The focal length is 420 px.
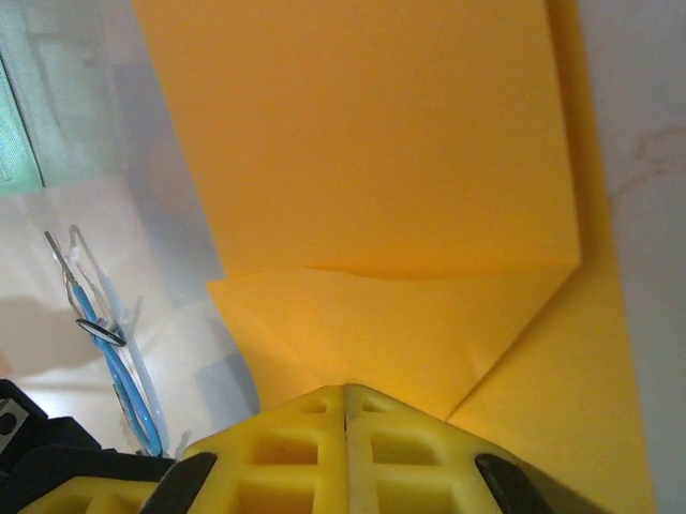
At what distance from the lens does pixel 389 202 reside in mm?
68

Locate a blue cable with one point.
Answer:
(120,369)

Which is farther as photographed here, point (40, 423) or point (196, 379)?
point (196, 379)

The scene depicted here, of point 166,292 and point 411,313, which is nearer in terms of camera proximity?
point 411,313

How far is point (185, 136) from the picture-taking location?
12.3cm

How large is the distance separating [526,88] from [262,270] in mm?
81

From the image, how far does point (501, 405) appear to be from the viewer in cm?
6.3

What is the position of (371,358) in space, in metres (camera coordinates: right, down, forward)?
(0.006, 0.021, 0.086)

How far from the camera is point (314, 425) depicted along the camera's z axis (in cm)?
7.2

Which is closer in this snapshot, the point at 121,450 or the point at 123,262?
the point at 123,262

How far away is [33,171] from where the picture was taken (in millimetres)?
454

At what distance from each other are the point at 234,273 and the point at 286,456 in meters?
0.065

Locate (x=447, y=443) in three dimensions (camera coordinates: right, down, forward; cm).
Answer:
(1.7, 3.0, 6.7)

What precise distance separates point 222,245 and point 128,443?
0.727 meters

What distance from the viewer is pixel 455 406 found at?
72 mm

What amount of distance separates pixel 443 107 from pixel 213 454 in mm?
60

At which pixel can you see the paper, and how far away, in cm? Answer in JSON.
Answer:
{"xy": [364, 139], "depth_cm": 6.7}

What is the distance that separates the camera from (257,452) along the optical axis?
69 millimetres

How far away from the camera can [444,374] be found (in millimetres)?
71
